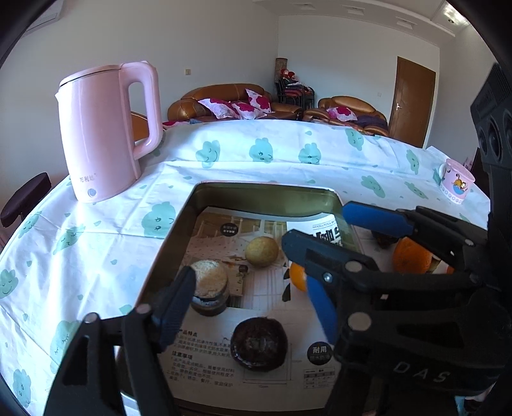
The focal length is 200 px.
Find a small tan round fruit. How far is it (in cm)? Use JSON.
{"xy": [262, 252], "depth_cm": 16.1}
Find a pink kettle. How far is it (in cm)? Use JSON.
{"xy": [102, 153], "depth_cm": 22.4}
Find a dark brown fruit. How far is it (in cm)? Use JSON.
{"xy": [258, 340], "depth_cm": 10.1}
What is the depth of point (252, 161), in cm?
34.0
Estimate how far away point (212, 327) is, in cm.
12.8
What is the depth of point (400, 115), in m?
2.644
